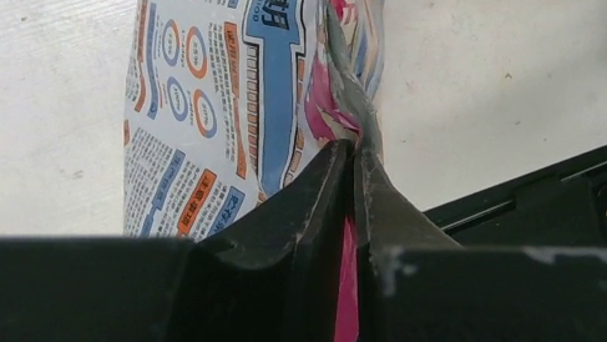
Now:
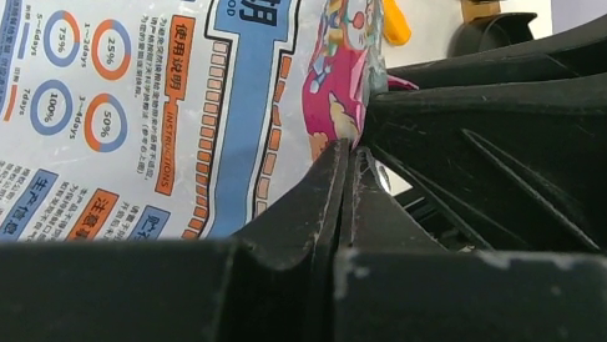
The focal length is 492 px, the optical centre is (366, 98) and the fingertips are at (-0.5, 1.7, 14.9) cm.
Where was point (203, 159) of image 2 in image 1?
[252, 152]
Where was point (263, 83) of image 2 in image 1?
[287, 84]
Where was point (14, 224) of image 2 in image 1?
[161, 192]
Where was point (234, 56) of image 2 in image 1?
[262, 60]
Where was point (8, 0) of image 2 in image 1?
[150, 12]
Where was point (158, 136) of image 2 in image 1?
[234, 127]
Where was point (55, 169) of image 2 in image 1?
[184, 149]
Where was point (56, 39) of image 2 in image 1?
[167, 43]
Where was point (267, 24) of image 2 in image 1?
[282, 28]
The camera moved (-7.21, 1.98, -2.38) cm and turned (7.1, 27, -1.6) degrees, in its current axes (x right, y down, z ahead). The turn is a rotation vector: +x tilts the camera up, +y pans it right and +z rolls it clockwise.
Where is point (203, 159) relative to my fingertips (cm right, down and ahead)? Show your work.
Match in image 1: (252, 152)
Lens distortion: small
Corrected for the turn = (252, 152) rotated by (-7.1, -27, 1.6) degrees = (-59, 232)
Parallax in x = -59 − 203 = -262 px
Pixels from centre = -59 − 366 = -425 px
Depth = (focal length × move right − pixels from centre × move ahead) ÷ parallax = (492 × (-7.21) − (-425) × (-2.38)) ÷ (-262) = (-3547.32 − 1011.5) ÷ (-262) = -4558.82 ÷ (-262) = 17.4 cm
Right of the camera = (x − centre x) × depth ÷ focal length = (203 − 366) × 17.4 ÷ 492 = -5.8 cm
Down from the camera = (y − centre y) × depth ÷ focal length = (159 − 98) × 17.4 ÷ 492 = 2.2 cm
From the fingertips = (right, down, depth) − fingertips = (-5.8, 2.2, 17.4) − (-0.5, 1.7, 14.9) = (-5.3, 0.5, 2.5) cm
Is that point where the fingertips would close? no
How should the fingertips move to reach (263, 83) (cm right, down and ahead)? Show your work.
Match in image 1: (287, 84)
Lens distortion: small
Corrected for the turn = (287, 84) rotated by (-7.1, -27, 1.6) degrees = (5, 144)
Parallax in x = 5 − 263 = -258 px
Pixels from centre = 5 − 366 = -361 px
Depth = (focal length × move right − pixels from centre × move ahead) ÷ parallax = (492 × (-7.21) − (-361) × (-2.38)) ÷ (-258) = (-3547.32 − 859.18) ÷ (-258) = -4406.5 ÷ (-258) = 17.1 cm
Right of the camera = (x − centre x) × depth ÷ focal length = (263 − 366) × 17.1 ÷ 492 = -3.6 cm
Down from the camera = (y − centre y) × depth ÷ focal length = (83 − 98) × 17.1 ÷ 492 = -0.5 cm
From the fingertips = (right, down, depth) − fingertips = (-3.6, -0.5, 17.1) − (-0.5, 1.7, 14.9) = (-3.1, -2.2, 2.2) cm
Is that point where the fingertips would close? no
